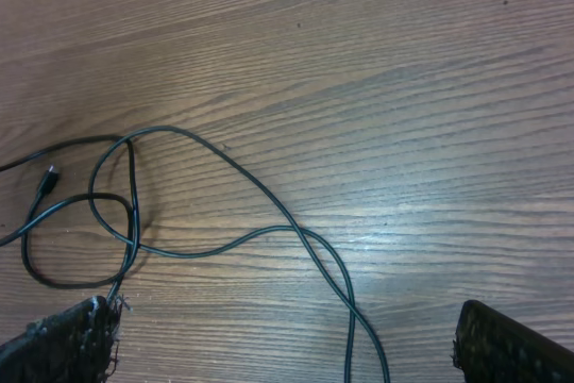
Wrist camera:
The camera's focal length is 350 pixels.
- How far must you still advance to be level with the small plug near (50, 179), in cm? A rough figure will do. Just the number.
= 25
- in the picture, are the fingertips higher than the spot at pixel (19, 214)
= no
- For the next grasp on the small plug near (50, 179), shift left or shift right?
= left
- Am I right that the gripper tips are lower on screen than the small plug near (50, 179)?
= yes
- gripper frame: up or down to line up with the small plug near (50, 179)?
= down
